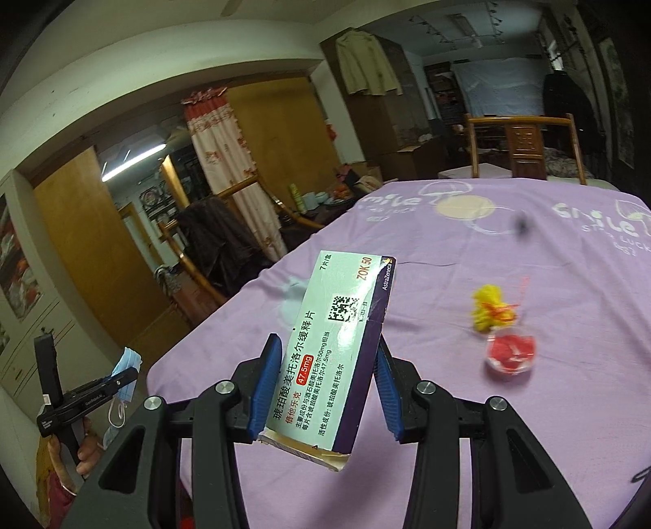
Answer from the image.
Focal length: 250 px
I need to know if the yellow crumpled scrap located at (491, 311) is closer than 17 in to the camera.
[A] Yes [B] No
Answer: A
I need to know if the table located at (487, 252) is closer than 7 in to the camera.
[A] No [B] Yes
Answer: A
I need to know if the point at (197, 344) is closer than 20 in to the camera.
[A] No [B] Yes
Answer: B
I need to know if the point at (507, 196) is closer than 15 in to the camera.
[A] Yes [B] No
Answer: B
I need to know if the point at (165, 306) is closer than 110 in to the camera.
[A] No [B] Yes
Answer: B
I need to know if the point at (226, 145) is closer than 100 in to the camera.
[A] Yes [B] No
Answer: A
